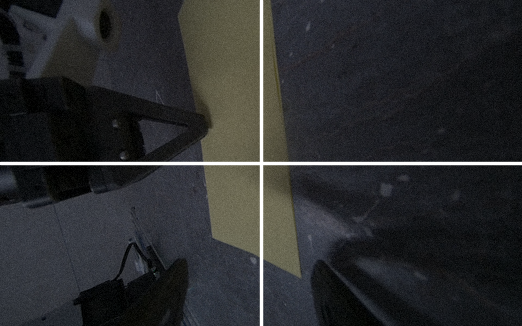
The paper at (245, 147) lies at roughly 132 millimetres from the camera.
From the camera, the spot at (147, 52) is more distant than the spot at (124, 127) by 110 millimetres.
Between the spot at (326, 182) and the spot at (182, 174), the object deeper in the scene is the spot at (182, 174).
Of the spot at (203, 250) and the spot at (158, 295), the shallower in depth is the spot at (158, 295).
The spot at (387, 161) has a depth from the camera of 72 millimetres.
